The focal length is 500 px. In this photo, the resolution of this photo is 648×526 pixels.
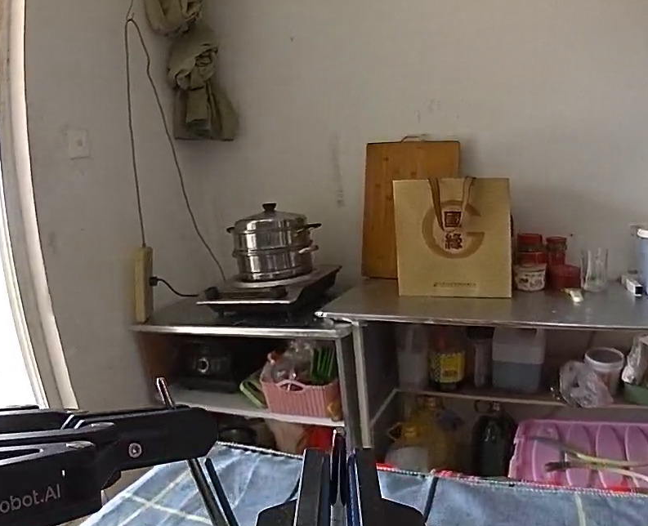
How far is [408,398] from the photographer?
1541 millimetres

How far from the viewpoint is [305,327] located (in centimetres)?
126.7

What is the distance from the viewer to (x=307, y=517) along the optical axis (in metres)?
0.09

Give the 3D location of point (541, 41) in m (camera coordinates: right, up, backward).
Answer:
(0.648, 0.700, -1.333)

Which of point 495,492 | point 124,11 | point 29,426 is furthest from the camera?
point 124,11

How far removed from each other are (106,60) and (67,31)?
173mm

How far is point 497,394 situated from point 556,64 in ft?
3.36

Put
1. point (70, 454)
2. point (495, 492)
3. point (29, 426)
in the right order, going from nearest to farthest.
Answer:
point (70, 454)
point (29, 426)
point (495, 492)

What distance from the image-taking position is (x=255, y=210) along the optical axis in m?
1.81

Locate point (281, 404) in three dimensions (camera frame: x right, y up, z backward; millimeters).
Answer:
(-119, -390, -1354)

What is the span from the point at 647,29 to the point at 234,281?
1.50m

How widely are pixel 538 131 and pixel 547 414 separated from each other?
2.831ft

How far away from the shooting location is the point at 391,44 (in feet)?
5.00

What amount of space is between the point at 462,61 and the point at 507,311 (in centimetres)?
80.3

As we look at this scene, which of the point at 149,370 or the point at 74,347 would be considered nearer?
the point at 74,347

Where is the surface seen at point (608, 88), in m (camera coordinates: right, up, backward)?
(0.836, 0.554, -1.274)

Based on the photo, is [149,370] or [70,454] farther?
[149,370]

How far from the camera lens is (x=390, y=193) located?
1.58 meters

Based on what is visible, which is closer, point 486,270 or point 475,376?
point 486,270

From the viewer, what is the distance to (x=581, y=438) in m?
1.20

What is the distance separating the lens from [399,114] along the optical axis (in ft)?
5.12

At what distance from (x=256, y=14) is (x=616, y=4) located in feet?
3.98

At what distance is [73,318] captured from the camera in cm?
131.5
